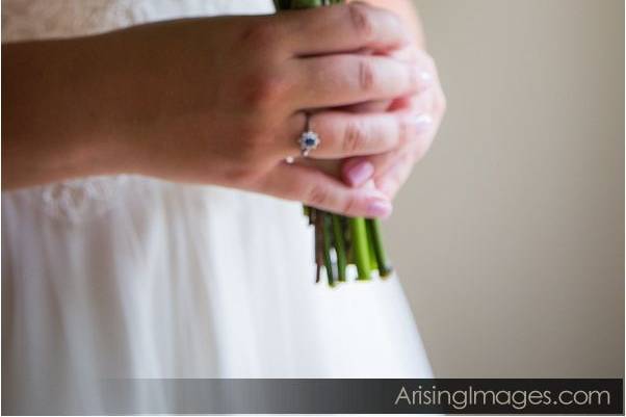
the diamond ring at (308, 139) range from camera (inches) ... 17.9
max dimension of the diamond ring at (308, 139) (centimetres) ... 1.9
